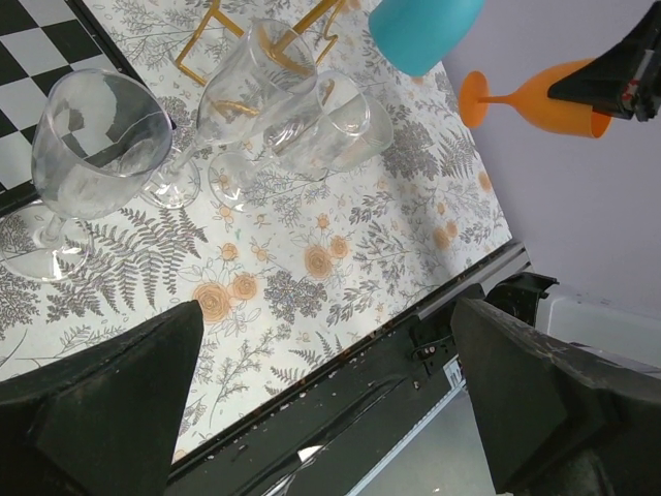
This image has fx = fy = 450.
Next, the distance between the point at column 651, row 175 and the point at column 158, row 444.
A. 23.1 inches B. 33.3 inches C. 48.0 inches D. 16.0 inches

B. 33.3 inches

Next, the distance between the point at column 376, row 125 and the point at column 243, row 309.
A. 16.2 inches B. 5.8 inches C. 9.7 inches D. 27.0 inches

C. 9.7 inches

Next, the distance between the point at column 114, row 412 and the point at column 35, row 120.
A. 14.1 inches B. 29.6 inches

A. 14.1 inches

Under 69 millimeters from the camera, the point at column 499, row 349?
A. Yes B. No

B. No

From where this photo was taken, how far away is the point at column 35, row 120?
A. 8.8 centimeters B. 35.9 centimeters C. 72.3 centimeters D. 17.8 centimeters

B. 35.9 centimeters

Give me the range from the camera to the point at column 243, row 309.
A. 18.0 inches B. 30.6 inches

A. 18.0 inches

